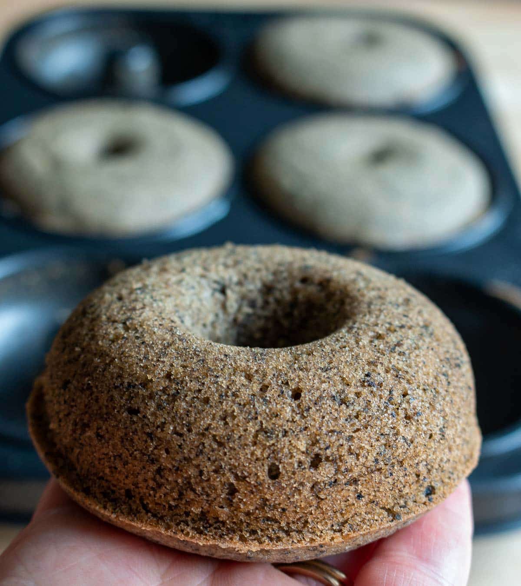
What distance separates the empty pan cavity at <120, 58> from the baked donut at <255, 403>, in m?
approximately 0.296 m
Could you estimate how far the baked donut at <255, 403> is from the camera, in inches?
approximately 7.6 in
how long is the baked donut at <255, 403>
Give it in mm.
approximately 76 mm
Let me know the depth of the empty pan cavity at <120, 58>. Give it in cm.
approximately 46.3 cm
